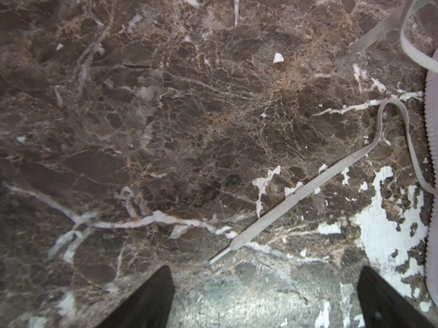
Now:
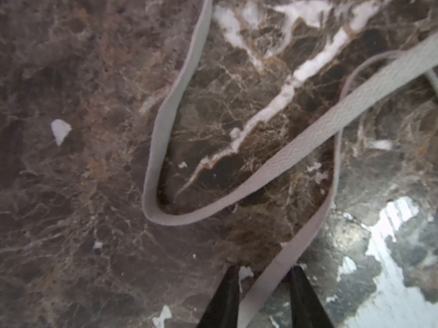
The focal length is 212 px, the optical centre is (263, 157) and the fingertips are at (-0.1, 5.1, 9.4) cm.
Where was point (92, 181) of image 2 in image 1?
[279, 86]
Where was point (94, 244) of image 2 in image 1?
[261, 113]
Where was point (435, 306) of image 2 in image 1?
[389, 222]
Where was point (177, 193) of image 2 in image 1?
[312, 114]
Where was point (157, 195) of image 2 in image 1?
[304, 111]
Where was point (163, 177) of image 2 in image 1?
[310, 105]
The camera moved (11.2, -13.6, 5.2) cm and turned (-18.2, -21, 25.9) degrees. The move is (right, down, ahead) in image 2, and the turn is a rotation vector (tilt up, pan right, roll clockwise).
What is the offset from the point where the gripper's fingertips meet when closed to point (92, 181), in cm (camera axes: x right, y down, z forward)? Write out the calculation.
Same point in image 1: (279, 86)
Lens distortion: small
Corrected for the turn = (279, 86) rotated by (18.2, 21, -25.9) degrees = (310, -29)
Disparity in x = 310 - 92 = 218 px
Pixels from centre = 310 - 263 = 47 px
Depth = (focal length * move right - pixels from centre * move ahead) / disparity = (212 * 11.2 - 47 * 5.2) / 218 = (2374.4 - 244.4) / 218 = 2130 / 218 = 9.8 cm
Right of the camera = (x - centre x) * depth / focal length = (92 - 263) * 9.8 / 212 = -7.9 cm
Down from the camera = (y - centre y) * depth / focal length = (181 - 157) * 9.8 / 212 = 1.1 cm
Offset = (right, down, depth) - fingertips = (-7.9, 1.1, 9.8) - (-0.1, 5.1, 9.4) = (-7.8, -4.0, 0.4) cm
Between the fingers? no
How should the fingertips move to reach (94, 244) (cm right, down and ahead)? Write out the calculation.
Same point in image 1: (261, 113)
Lens distortion: small
Corrected for the turn = (261, 113) rotated by (18.2, 21, -25.9) degrees = (304, 20)
Disparity in y = 20 - 244 = -224 px
Pixels from centre = 20 - 157 = -137 px
Depth = (focal length * move down - pixels from centre * move ahead) / disparity = (212 * (-13.6) - (-137) * 5.2) / (-224) = (-2883.2 - (-712.4)) / (-224) = -2170.8 / (-224) = 9.7 cm
Right of the camera ~ -7.8 cm
Down from the camera ~ 3.7 cm
Offset = (right, down, depth) - fingertips = (-7.8, 3.7, 9.7) - (-0.1, 5.1, 9.4) = (-7.7, -1.4, 0.3) cm
Between the fingers? no
